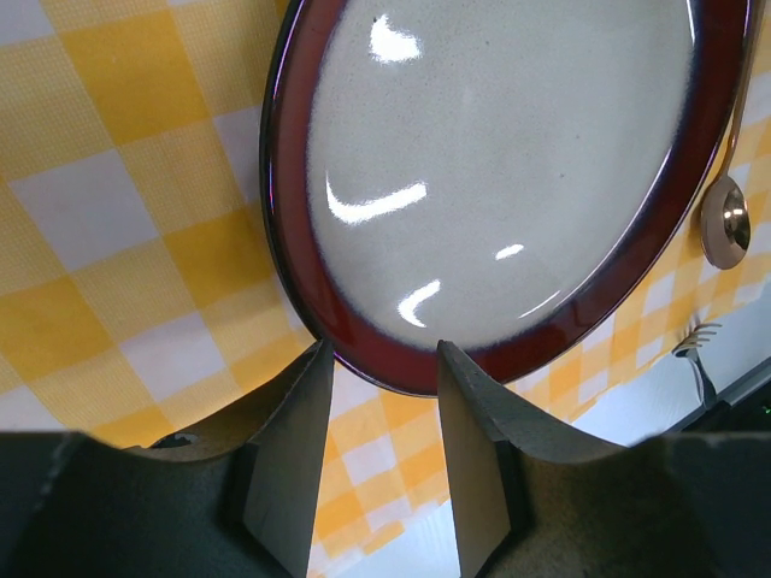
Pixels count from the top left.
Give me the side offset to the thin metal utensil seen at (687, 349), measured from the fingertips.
22.4cm right
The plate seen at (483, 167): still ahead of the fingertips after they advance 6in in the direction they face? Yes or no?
no
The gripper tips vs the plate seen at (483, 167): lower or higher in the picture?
lower
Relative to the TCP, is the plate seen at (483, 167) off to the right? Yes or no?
yes
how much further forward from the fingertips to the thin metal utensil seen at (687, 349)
approx. 10.9cm
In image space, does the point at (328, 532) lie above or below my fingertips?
below
